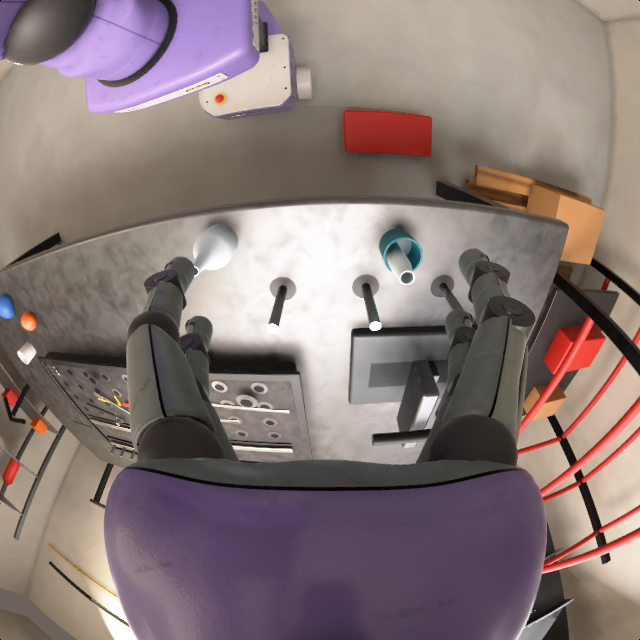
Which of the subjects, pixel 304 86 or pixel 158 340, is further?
pixel 304 86

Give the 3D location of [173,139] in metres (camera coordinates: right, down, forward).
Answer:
(-0.700, -0.862, 0.968)

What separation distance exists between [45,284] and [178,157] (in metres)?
0.838

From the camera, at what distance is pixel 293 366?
69.5 centimetres

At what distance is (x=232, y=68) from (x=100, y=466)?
352.3cm

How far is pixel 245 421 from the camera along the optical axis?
31.51 inches

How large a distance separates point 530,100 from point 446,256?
1272 millimetres

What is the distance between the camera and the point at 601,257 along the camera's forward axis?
1.089 m

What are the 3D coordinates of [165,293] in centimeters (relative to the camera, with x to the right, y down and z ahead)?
(-5.9, -1.0, 9.2)

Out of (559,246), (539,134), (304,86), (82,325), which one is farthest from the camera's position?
(539,134)

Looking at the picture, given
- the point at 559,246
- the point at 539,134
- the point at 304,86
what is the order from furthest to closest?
1. the point at 539,134
2. the point at 304,86
3. the point at 559,246

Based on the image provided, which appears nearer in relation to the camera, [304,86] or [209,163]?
[304,86]

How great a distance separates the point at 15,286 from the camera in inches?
22.47

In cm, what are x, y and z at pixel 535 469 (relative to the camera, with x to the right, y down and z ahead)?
(195.7, 135.7, 165.5)

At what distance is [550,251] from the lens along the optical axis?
50.2 cm

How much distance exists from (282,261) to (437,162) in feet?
3.272

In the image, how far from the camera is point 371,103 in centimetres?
89.8

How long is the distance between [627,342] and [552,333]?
568mm

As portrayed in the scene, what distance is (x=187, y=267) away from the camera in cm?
11.9

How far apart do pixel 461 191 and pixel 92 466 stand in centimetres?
394.6

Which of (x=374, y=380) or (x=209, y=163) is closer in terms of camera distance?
(x=374, y=380)

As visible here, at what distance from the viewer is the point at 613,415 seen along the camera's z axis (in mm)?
939

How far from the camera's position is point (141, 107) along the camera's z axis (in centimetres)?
27.2
